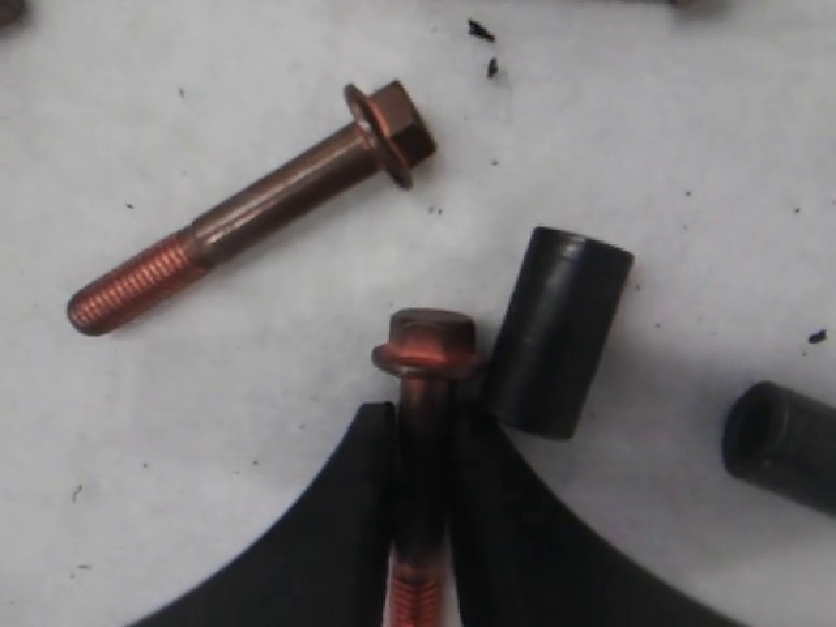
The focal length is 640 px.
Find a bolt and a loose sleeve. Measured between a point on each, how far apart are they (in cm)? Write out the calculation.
Bolt: at (425, 354), depth ≈ 10.2 cm
Loose sleeve: at (561, 333), depth ≈ 10.3 cm
Gap in the image plane ≈ 2.2 cm
Depth gap = 10.3 - 10.2 = 0.1 cm
Distance = √(gap in the image plane² + depth gap²) = √(2.2² + 0.1²) = 2.2 cm
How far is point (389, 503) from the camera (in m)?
0.099
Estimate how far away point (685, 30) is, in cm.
11.4
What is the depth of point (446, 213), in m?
0.117
